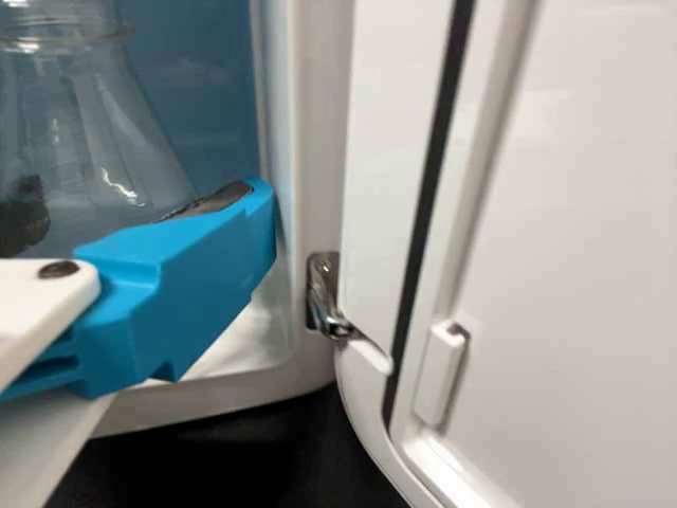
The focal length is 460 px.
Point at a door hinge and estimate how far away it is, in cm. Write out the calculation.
Location: (328, 320)
Edge pixels: (313, 253), (338, 340)
Span in the image = sqrt((338 - 313)**2 + (340 - 253)**2) = 91 px
Physical span ~ 3.0 cm
Depth = focal length * physical span / span in the image = 460 * 3.0 / 91 = 15.2 cm
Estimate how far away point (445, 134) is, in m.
0.096
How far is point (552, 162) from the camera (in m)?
0.084
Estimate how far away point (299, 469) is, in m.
0.171
